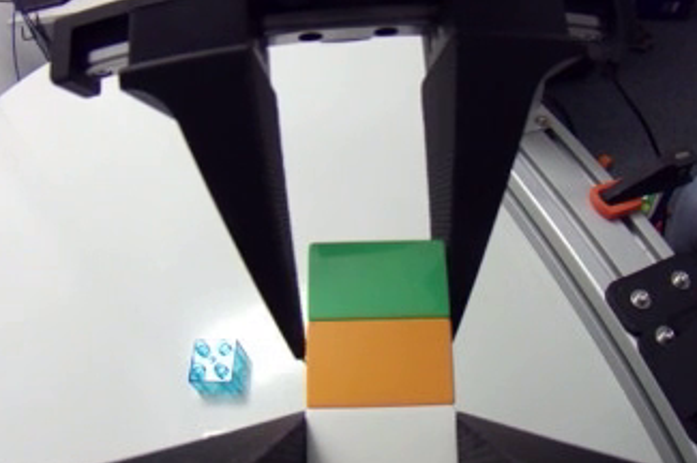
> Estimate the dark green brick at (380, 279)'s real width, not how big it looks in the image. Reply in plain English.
The dark green brick at (380, 279) is approximately 1.7 centimetres in width.
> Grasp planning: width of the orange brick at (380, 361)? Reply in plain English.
Width-wise, the orange brick at (380, 361) comes in at 1.8 centimetres.
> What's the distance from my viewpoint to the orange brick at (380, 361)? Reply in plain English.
The estimated depth of the orange brick at (380, 361) from the camera is 10.2 centimetres.
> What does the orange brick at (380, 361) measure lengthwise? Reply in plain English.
End to end, the orange brick at (380, 361) spans about 3.0 centimetres.
